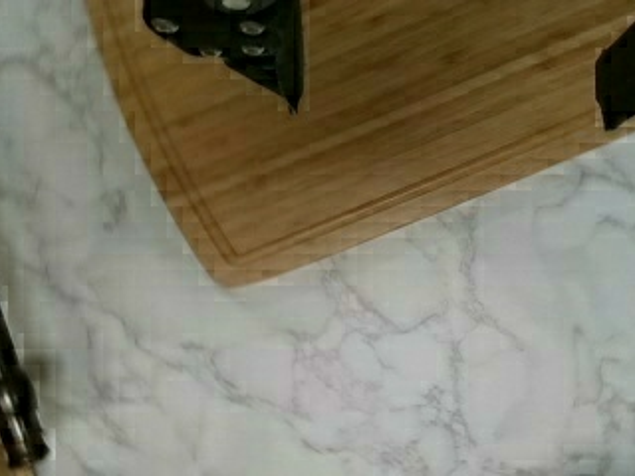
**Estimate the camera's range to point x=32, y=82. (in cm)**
45.6 centimeters

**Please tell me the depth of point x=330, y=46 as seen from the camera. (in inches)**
17.1 inches

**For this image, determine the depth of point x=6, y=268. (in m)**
0.453 meters

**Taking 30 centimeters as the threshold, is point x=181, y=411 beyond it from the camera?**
yes

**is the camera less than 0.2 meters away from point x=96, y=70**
no

